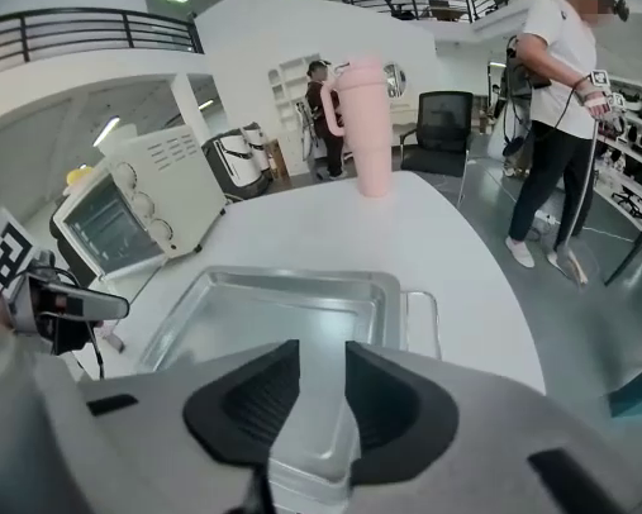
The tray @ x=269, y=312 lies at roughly 23.3 cm from the camera.
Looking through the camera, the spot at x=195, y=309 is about 26.8 cm away.
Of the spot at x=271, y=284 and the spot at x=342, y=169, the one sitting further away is the spot at x=342, y=169.
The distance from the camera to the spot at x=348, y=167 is 297.8 cm.
